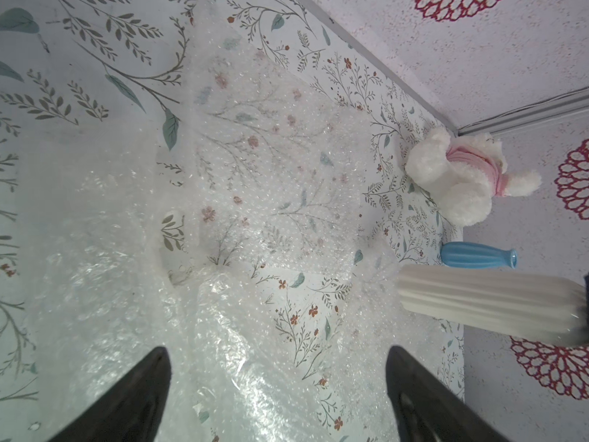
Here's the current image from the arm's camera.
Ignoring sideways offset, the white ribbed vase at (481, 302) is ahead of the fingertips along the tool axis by 13.1cm.
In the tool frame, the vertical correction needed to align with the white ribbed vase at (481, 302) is 10.2cm down.
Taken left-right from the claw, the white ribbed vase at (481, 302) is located 21.0cm to the right.
